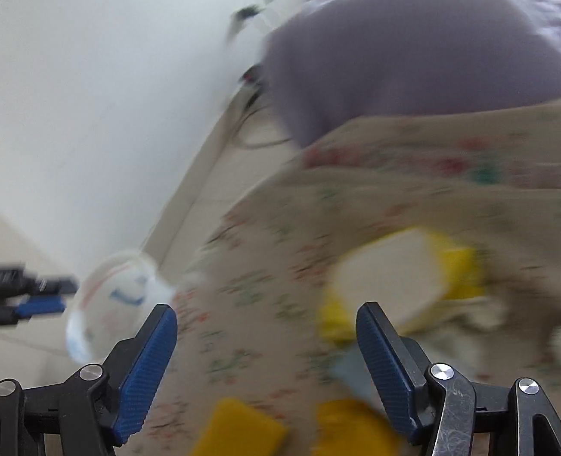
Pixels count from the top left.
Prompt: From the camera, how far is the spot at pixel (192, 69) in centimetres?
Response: 85.3

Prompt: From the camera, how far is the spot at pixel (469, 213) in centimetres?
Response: 19.6

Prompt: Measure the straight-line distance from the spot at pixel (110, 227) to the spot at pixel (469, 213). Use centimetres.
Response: 76.0

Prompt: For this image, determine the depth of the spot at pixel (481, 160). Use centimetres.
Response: 17.6

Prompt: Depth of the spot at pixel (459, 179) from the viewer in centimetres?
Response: 19.5

